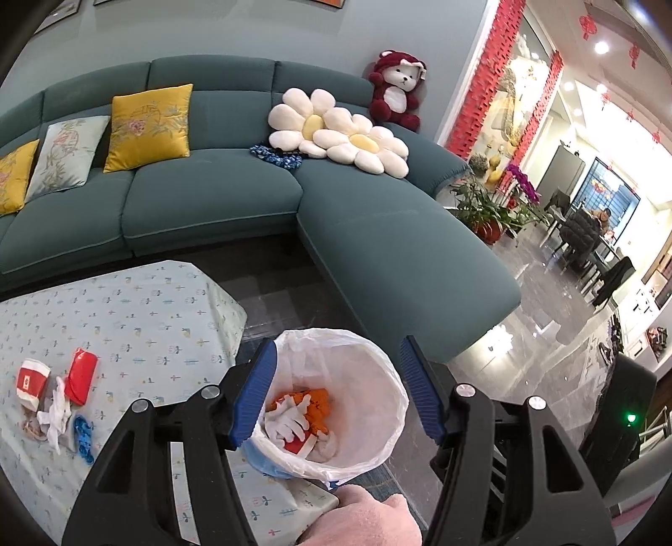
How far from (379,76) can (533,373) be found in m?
2.17

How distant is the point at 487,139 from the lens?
1680mm

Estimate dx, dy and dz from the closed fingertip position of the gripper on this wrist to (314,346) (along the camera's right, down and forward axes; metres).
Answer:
(-0.038, 0.091, 0.304)

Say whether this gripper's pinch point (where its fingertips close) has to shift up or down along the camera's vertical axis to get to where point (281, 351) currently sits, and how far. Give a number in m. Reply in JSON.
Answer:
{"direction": "down", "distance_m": 0.095}

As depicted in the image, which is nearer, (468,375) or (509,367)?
(468,375)

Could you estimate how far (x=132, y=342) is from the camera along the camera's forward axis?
1.098ft

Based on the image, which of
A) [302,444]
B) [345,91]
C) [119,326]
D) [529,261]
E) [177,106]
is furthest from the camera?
[529,261]

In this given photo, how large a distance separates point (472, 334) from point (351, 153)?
99.8cm

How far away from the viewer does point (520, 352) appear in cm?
124.8

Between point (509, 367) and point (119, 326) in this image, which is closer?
point (119, 326)

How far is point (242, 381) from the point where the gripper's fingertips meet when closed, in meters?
0.06

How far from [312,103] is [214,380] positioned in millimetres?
1434

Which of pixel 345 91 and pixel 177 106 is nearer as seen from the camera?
pixel 177 106

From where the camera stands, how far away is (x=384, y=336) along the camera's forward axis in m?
0.64

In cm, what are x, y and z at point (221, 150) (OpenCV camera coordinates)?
(-54.5, -58.1, 104.3)

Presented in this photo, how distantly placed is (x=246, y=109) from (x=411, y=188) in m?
0.97

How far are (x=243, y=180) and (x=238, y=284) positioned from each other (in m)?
0.43

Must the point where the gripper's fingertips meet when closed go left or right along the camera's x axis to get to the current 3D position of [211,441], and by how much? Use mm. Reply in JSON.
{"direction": "left", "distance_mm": 37}

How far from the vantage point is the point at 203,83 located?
940mm

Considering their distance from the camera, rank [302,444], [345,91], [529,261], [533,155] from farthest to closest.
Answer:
[533,155]
[529,261]
[345,91]
[302,444]

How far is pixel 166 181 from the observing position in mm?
771

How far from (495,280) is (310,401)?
79.2 cm

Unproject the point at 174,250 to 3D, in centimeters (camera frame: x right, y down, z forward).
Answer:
(-76.7, -10.5, 104.8)

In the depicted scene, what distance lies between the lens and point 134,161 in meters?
0.79

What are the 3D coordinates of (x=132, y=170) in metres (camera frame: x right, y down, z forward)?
(-0.908, -0.458, 0.816)

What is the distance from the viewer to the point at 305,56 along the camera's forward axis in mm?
1193

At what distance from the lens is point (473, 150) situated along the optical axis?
1715mm
